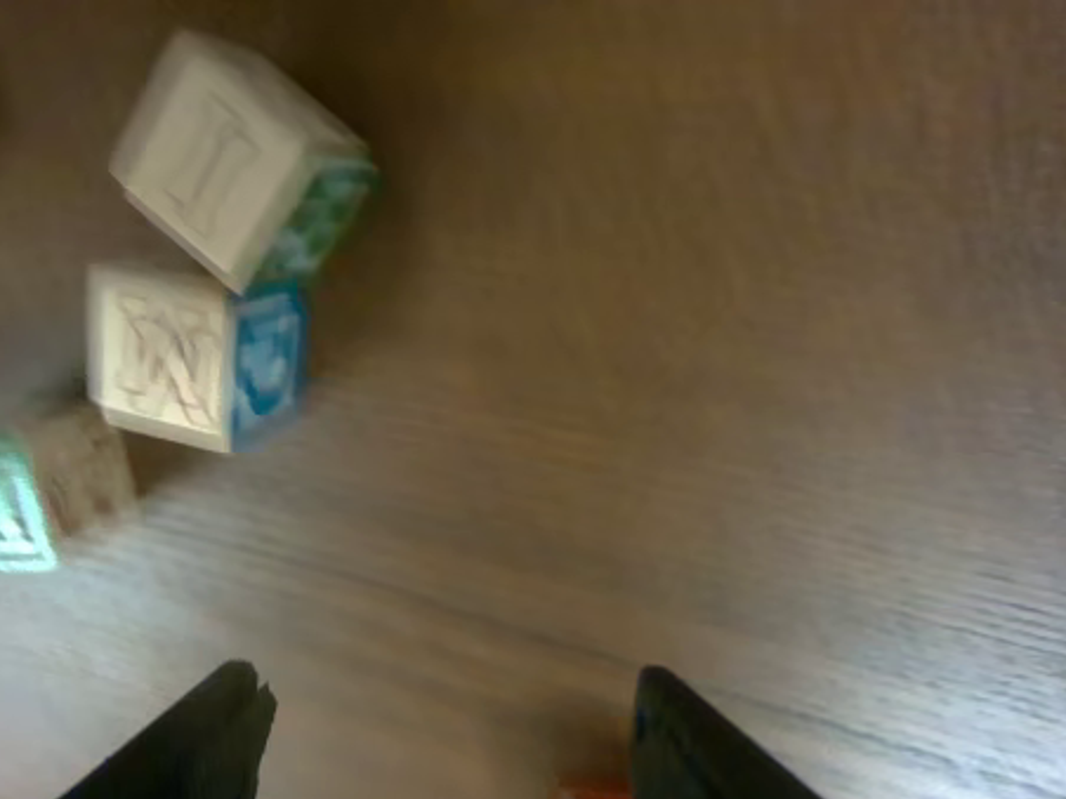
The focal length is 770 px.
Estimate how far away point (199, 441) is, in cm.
15.5
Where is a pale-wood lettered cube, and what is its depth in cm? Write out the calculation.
Pixel: (241, 166)
Endpoints: (148, 90), (334, 246)
Size in the image = √((334 - 148)² + (246 - 90)²) = 243 px
True size ≈ 4.4 cm
Depth = focal length · true size / size in the image = 770 · 4.4 / 243 = 13.9 cm
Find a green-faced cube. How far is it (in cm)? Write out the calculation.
Pixel: (31, 481)
Endpoints: (19, 426), (54, 568)
Size in the image = √((54 - 19)² + (568 - 426)²) = 146 px
True size ≈ 3.3 cm
Depth = focal length · true size / size in the image = 770 · 3.3 / 146 = 17.4 cm
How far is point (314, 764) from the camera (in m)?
0.205
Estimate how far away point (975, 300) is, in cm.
13.4
